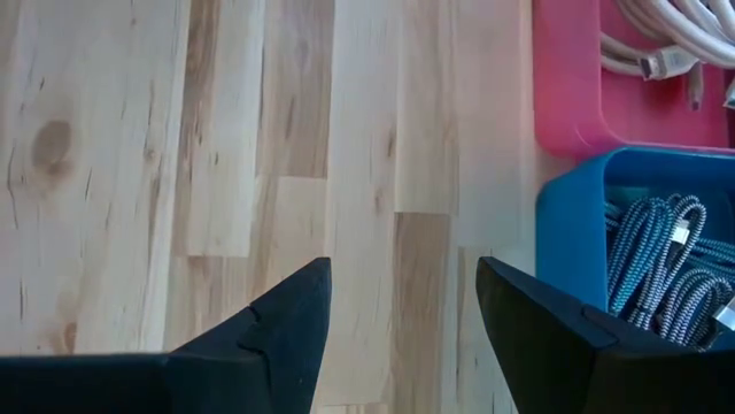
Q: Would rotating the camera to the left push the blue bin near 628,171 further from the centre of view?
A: yes
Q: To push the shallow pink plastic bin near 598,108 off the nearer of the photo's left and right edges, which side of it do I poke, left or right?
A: left
